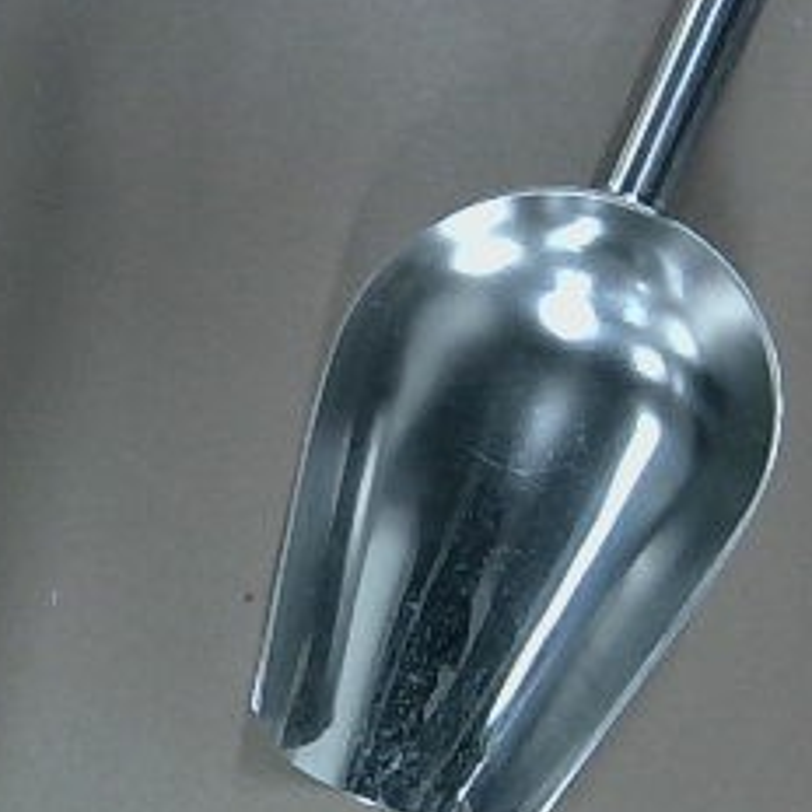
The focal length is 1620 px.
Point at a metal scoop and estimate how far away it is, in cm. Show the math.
Pixel: (537, 456)
Opposite edges: (444, 217), (779, 385)
Apparent span = √((779 - 444)² + (385 - 217)²) = 375 px
Actual span ≈ 7.9 cm
Distance = focal length · actual span / apparent span = 1620 · 7.9 / 375 = 34.1 cm
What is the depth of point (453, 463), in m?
0.36
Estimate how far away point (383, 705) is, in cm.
36.6
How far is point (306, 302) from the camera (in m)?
0.39
